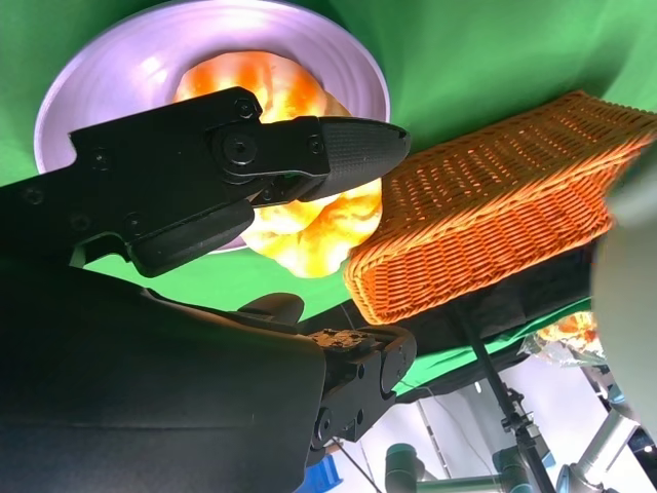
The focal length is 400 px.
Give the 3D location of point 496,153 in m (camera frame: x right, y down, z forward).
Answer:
(0.127, -0.072, 0.311)

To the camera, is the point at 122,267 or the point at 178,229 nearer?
the point at 178,229

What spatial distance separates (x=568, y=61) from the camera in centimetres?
30.1

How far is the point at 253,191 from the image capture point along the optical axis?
0.261 ft

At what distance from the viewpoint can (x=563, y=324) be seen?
891mm

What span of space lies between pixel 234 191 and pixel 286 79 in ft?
0.442

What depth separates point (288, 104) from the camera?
0.629ft

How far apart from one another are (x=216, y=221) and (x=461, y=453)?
6.705 feet

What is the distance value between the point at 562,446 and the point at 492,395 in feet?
1.697

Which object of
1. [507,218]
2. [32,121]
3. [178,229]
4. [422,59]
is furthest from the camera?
[507,218]

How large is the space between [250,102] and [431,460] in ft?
6.719

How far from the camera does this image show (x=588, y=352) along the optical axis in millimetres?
892

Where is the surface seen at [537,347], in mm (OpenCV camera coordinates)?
(500, 252, 976)

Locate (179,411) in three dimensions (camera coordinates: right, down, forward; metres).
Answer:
(-0.024, 0.025, 0.061)

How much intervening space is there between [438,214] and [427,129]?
0.241 feet

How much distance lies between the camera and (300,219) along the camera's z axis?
232 mm

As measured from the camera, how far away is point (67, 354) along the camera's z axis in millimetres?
53

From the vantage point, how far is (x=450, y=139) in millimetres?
333

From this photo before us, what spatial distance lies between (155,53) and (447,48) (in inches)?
6.80

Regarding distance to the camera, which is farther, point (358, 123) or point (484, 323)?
point (484, 323)

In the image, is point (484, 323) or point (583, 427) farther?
point (583, 427)

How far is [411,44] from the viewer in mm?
238

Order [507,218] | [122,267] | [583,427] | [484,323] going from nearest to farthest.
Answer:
[122,267] → [507,218] → [484,323] → [583,427]
